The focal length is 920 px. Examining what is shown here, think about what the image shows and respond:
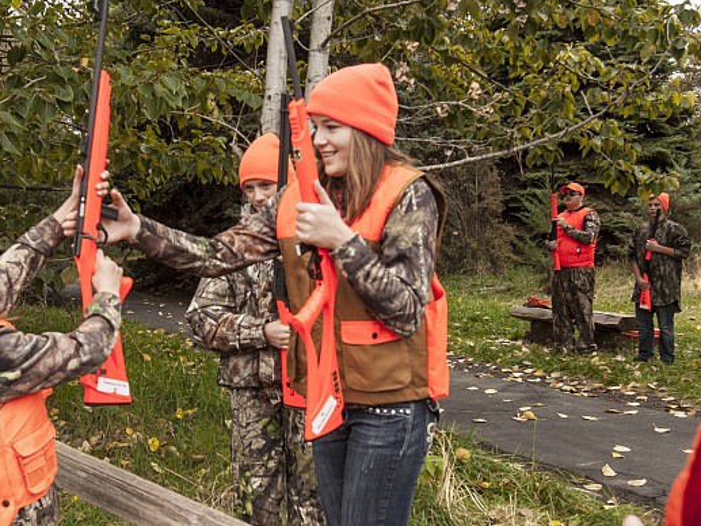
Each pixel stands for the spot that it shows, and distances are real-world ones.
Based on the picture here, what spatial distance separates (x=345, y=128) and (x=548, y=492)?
11.3 feet

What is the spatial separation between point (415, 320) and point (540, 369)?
7785 millimetres

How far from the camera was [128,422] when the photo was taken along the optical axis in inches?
249

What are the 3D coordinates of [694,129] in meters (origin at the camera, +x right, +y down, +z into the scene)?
(6.67, -2.59, 18.91)

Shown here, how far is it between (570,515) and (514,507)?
16.7 inches

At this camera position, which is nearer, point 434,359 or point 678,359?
point 434,359

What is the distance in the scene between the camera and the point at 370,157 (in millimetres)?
2740

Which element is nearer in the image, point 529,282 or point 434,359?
point 434,359

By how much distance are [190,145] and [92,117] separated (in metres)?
3.53

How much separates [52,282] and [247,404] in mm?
3293

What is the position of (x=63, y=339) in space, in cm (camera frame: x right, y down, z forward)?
(-80, 21, 250)

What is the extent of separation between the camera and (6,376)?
94.7 inches

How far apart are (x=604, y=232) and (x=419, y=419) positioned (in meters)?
16.6

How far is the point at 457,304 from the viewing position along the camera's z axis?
15308mm

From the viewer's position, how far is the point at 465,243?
62.6ft

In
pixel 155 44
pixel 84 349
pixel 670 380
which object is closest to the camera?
pixel 84 349

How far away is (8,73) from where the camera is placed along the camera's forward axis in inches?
192

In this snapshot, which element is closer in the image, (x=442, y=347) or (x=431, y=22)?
(x=442, y=347)

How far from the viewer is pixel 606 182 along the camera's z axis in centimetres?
631

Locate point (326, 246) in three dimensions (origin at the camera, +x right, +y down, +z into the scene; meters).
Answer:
(-0.07, -0.04, 2.46)

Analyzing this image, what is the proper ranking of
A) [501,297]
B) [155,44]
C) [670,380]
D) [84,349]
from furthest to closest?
[501,297] → [670,380] → [155,44] → [84,349]

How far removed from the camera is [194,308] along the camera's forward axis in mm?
4055

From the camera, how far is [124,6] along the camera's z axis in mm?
7805
